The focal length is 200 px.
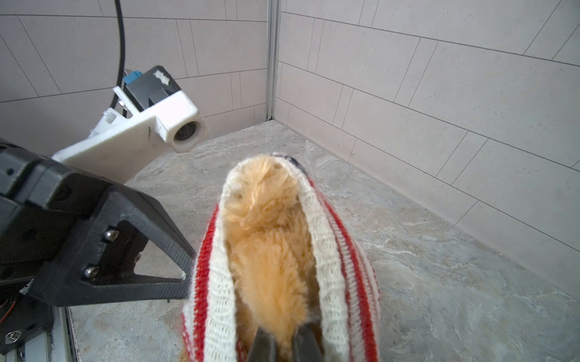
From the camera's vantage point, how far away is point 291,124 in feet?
2.736

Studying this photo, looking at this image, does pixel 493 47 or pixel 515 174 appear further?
pixel 515 174

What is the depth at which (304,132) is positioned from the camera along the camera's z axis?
2.625 feet

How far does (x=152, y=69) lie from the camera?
5.83 inches

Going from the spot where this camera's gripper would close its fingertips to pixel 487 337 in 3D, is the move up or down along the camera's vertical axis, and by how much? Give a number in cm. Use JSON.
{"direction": "down", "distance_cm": 17.2}

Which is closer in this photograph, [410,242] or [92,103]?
[410,242]

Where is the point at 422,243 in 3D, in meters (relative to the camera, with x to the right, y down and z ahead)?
(0.327, 0.103, 0.465)

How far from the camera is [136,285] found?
133mm

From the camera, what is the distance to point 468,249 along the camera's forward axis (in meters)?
0.464

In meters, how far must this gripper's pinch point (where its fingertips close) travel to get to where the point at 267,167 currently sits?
0.063

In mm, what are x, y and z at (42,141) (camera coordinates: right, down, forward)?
(-568, -124, 490)

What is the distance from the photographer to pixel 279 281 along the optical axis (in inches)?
3.13

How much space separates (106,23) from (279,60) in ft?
1.644

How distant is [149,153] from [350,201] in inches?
18.89

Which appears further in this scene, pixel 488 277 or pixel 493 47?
pixel 488 277

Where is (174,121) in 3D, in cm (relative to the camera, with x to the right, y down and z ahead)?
(-7.5, -4.9, 14.4)

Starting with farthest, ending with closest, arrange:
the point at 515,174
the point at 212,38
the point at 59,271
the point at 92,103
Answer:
the point at 212,38
the point at 92,103
the point at 515,174
the point at 59,271

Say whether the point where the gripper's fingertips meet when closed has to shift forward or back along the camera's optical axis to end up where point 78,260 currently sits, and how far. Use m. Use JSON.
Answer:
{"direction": "forward", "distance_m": 0.029}

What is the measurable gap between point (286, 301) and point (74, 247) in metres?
0.135

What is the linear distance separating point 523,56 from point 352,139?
1.180 feet

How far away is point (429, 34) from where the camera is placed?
0.439 meters

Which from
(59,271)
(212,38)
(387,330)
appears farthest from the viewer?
(212,38)

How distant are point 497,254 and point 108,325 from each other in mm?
773

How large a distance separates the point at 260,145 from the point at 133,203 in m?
0.595

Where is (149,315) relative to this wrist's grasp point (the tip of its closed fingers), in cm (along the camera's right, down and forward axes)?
(-20.3, 12.7, 22.8)

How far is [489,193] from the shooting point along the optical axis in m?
0.459

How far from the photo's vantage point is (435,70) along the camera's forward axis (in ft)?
1.482
